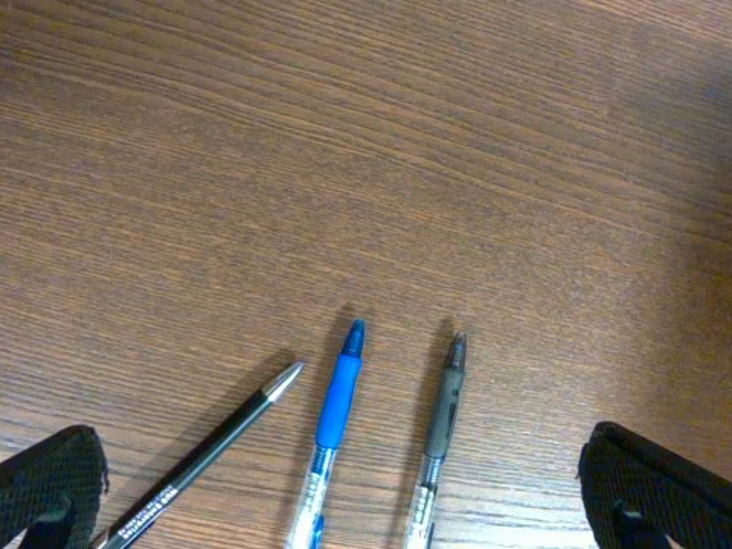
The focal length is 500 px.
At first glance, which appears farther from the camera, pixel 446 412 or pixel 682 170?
pixel 682 170

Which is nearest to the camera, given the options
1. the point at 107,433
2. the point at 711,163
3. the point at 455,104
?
the point at 107,433

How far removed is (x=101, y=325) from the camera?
0.209 m

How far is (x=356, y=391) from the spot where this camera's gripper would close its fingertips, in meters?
0.132

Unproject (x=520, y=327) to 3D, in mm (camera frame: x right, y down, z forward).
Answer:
(74, 25, 240)

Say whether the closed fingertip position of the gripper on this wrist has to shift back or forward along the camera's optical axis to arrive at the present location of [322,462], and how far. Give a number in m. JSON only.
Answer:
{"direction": "forward", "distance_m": 0.120}

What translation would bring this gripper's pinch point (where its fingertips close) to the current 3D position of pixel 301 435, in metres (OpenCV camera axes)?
(-0.025, 0.038, 0.126)

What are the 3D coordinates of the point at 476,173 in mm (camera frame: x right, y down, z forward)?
(53, -48, 238)

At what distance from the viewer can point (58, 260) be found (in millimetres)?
207

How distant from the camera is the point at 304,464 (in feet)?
0.725

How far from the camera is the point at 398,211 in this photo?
0.231 meters

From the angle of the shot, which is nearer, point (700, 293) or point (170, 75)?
point (170, 75)

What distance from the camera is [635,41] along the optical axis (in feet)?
0.833

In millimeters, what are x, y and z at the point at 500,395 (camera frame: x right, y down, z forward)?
(64, 58, 237)

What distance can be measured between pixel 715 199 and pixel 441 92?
154 millimetres

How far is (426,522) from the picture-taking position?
0.736 ft

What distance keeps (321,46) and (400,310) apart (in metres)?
0.127

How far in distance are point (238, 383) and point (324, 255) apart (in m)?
0.068

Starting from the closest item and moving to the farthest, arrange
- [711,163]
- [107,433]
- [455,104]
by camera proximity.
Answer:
1. [107,433]
2. [455,104]
3. [711,163]

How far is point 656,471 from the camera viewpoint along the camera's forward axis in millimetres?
75

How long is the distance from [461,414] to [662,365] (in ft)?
0.353

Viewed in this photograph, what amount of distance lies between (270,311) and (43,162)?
11.6 cm

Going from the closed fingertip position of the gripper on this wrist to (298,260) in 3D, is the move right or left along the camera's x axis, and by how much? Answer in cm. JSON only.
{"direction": "left", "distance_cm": 2.7}

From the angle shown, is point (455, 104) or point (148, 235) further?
point (455, 104)

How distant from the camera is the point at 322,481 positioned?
21.6 centimetres

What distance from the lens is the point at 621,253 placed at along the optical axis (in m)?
0.249

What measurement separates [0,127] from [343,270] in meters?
0.159
